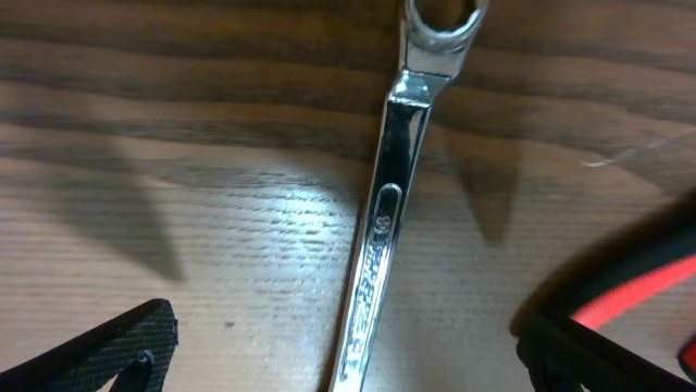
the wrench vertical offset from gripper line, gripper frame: 6.7 centimeters up
